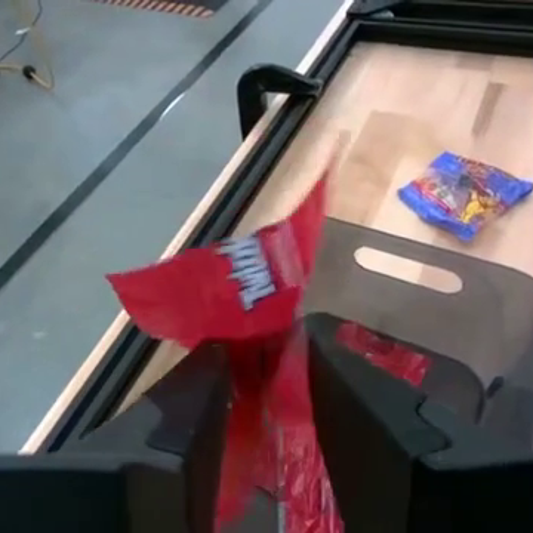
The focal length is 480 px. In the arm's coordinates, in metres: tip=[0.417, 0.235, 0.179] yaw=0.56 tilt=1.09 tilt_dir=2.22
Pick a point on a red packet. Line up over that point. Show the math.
Red packet: at (228, 282)
Going straight down, the gripper lands at: (269, 354)
Offset right in the picture: about -0.005 m
Offset up in the picture: about 0.005 m
Picture right, in the arm's axes = (cos(yaw), sin(yaw)) = (cos(0.56), sin(0.56)) = (0.847, 0.531)
Picture up, in the arm's axes = (-sin(yaw), cos(yaw)) = (-0.531, 0.847)
Move = offset right * picture right + offset up * picture up = -0.005 * (0.847, 0.531) + 0.005 * (-0.531, 0.847) = (-0.007, 0.002) m
New position = tip + move = (0.417, 0.235) + (-0.007, 0.002) = (0.410, 0.237) m
Length of the move = sqrt((-0.007)^2 + 0.002^2) = 0.007 m
Lined up already (within 0.02 m)? 0.007 < 0.02, so yes
